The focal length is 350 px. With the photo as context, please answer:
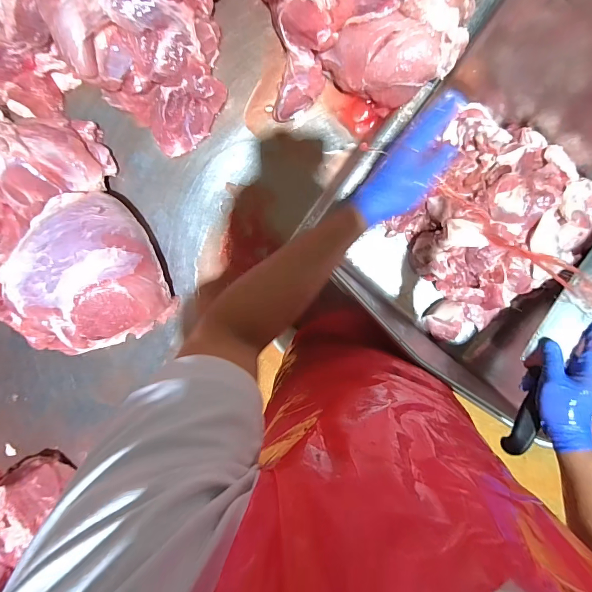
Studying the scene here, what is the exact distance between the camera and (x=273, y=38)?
1.637 ft

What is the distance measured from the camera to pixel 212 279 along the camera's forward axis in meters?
0.569

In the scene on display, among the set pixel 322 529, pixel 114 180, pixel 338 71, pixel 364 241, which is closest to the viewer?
pixel 322 529

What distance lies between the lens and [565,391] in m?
0.423

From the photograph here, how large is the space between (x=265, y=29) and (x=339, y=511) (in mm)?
597

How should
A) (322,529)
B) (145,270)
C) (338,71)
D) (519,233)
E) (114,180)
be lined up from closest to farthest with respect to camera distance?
1. (322,529)
2. (338,71)
3. (145,270)
4. (114,180)
5. (519,233)

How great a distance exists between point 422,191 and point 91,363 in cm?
57.8

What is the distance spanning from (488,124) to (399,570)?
1.145m

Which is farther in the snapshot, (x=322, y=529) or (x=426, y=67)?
(x=426, y=67)

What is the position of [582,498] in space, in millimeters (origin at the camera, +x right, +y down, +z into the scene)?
(325, 227, 384)

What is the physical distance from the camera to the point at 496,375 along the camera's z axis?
94.6 cm

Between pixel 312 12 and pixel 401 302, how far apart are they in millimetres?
845

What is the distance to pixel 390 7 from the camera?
0.397 m

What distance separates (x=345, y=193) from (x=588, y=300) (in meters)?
0.349

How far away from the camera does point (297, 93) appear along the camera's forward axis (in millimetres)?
462

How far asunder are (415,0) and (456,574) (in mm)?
526

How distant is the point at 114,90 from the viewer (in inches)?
19.59

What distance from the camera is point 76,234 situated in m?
0.470

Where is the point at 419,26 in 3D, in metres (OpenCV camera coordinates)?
(0.146, -0.317, 0.391)

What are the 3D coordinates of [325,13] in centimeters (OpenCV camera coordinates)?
(3.7, -34.5, 41.4)

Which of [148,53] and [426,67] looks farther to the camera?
[148,53]

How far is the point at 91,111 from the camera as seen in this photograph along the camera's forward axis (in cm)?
55.2

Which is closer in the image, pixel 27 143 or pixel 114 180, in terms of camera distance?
pixel 27 143
